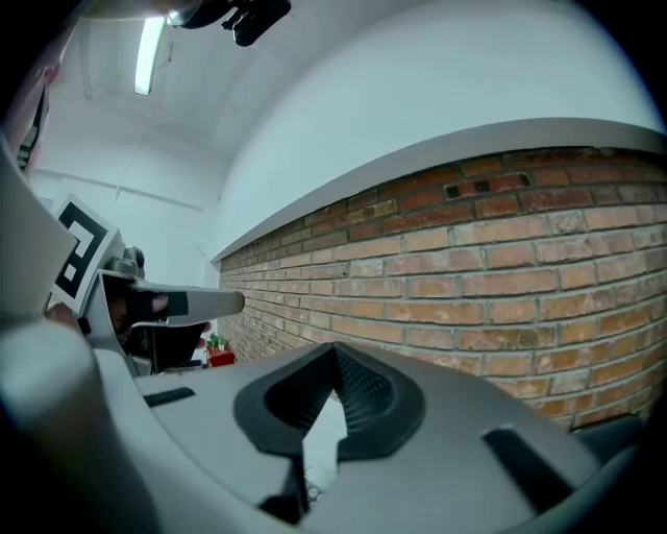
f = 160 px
| camera proximity the spot at pixel column 285, row 308 vs the spot at pixel column 371, row 120 | The spot at pixel column 371, row 120. |
| depth at the spot at pixel column 200, row 275 | 161.4 centimeters. |
| camera depth of the spot at pixel column 435, row 138 | 22.5 centimeters. |
| sensor-to-spot at pixel column 388, row 325 distance | 38.1 centimeters. |
| measured depth of the spot at pixel column 345, row 235 | 51.6 centimeters. |
| the spot at pixel column 256, row 240 depth (from camera) | 100.9 centimeters. |
| the spot at pixel column 345, row 235 ↔ the spot at pixel column 435, row 138 distance | 36.3 centimeters. |
| d(the spot at pixel column 371, row 120, the spot at pixel column 388, row 325) | 54.7 centimeters. |
